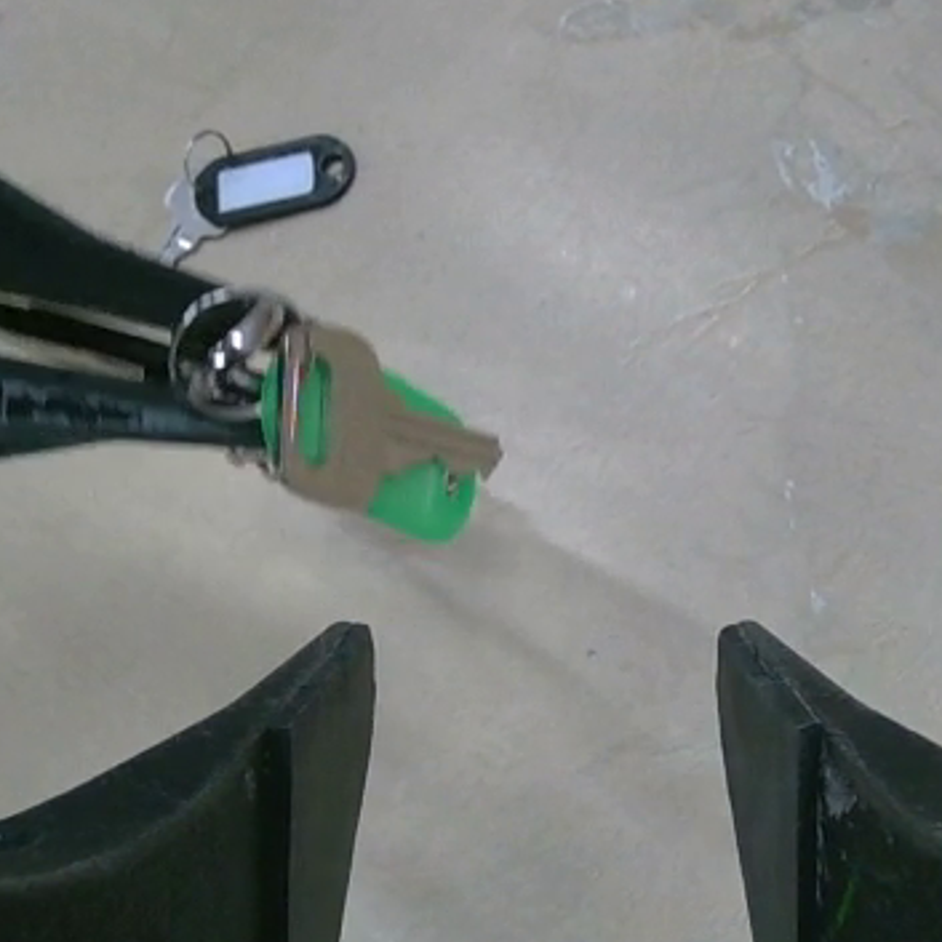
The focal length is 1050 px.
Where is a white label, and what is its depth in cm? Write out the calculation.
Location: (262, 182)
Opposite edges: (221, 192), (312, 172)
Apparent size = sqrt((312 - 221)^2 + (192 - 172)^2) = 93 px
Physical size: about 2.8 cm
Depth = focal length * physical size / apparent size = 1050 * 2.8 / 93 = 31.6 cm
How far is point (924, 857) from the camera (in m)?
0.07
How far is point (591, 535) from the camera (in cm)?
25.4
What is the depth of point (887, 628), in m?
0.23
